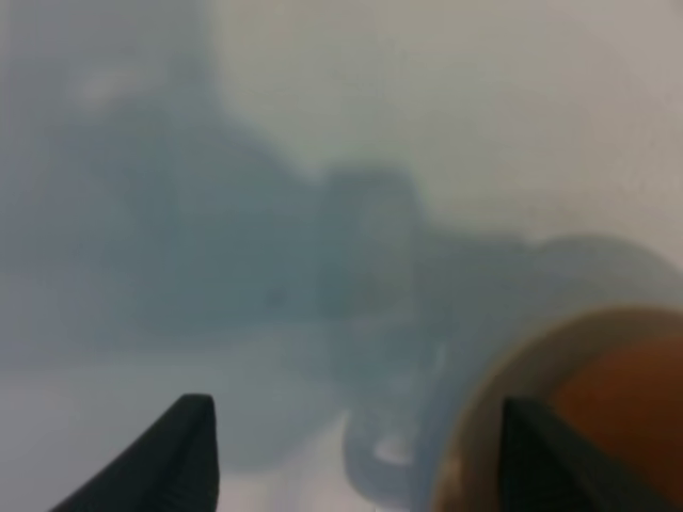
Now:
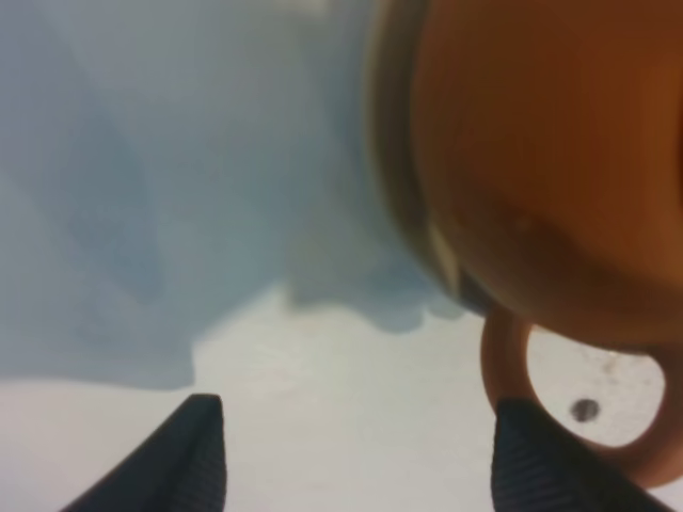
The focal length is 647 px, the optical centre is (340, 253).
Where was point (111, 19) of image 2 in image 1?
[254, 452]
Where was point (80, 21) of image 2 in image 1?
[232, 452]
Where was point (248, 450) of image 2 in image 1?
out of view
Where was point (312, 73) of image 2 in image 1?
[396, 496]
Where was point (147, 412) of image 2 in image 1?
out of view
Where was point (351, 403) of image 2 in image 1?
out of view
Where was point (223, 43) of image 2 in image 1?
[331, 470]
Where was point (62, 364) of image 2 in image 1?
out of view
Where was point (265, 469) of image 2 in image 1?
out of view
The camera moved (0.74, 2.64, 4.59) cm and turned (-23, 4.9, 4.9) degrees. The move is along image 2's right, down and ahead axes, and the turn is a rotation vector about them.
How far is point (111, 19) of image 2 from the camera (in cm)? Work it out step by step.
In image 1: (254, 452)
Lens distortion: small
Corrected for the turn = (254, 452) rotated by (23, -4.9, -4.9) degrees = (207, 196)
Shift in y = 196 - 19 = 177 px
Pixels from centre = 196 - 253 = -57 px
Depth = (focal length · move down - pixels from centre · move ahead) / shift = (647 · 2.64 - (-57) · 4.59) / 177 = (1708.08 - (-261.63)) / 177 = 1969.71 / 177 = 11.1 cm
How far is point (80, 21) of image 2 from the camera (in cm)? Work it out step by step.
In image 1: (232, 452)
Lens distortion: small
Corrected for the turn = (232, 452) rotated by (23, -4.9, -4.9) degrees = (185, 198)
Shift in y = 198 - 21 = 177 px
Pixels from centre = 198 - 253 = -55 px
Depth = (focal length · move down - pixels from centre · move ahead) / shift = (647 · 2.64 - (-55) · 4.59) / 177 = (1708.08 - (-252.45)) / 177 = 1960.53 / 177 = 11.1 cm
